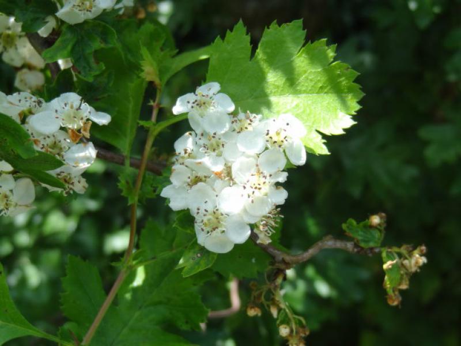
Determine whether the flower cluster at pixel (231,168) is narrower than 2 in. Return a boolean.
true
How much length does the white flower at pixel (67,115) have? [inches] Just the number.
0.8
